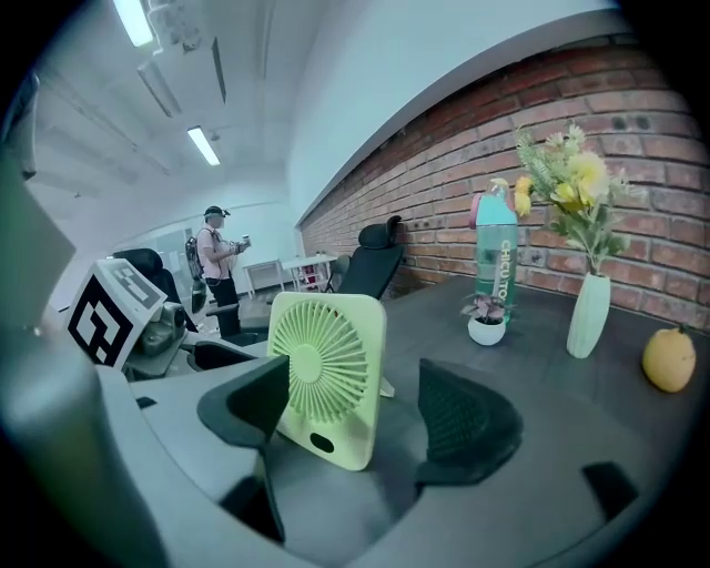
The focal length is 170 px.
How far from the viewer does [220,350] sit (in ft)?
0.50

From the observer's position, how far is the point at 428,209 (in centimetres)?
66.3

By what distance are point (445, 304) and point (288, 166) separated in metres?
3.69

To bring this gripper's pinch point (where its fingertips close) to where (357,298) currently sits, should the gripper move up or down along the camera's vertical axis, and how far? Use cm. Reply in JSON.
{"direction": "up", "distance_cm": 3.6}

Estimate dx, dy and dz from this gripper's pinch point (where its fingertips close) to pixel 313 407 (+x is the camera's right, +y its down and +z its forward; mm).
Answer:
(-28, 66, 23)

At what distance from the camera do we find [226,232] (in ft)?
10.66

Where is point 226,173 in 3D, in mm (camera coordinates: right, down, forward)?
(-2893, -2419, 2984)

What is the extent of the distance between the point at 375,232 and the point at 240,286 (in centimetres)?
385.2

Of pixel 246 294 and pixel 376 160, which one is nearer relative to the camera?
pixel 376 160

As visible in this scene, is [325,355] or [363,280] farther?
[363,280]

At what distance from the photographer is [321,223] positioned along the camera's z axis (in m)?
2.19

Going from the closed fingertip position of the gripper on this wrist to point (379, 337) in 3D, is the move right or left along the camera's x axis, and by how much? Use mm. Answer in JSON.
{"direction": "right", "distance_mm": 28}

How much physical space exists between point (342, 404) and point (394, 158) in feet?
3.24

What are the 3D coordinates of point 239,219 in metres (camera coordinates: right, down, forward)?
(-2.575, -1.345, 3.308)

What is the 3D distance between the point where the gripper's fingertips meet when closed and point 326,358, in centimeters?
3.5

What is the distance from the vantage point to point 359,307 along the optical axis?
0.428 feet

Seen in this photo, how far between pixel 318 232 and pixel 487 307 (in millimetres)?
2399

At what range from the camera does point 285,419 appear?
0.14 meters

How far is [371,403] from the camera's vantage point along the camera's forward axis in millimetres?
110

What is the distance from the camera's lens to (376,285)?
0.70 meters

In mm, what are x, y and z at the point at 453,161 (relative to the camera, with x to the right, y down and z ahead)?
(375, -431, 492)

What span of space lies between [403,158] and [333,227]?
46.87 inches

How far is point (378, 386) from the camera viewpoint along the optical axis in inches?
4.42

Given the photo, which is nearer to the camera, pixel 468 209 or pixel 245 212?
pixel 468 209

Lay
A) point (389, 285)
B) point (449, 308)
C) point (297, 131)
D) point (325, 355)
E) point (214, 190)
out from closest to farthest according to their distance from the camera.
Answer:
point (325, 355) → point (449, 308) → point (389, 285) → point (297, 131) → point (214, 190)

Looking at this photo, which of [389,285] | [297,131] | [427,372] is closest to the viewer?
[427,372]

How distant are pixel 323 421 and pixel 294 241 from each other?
161.56 inches
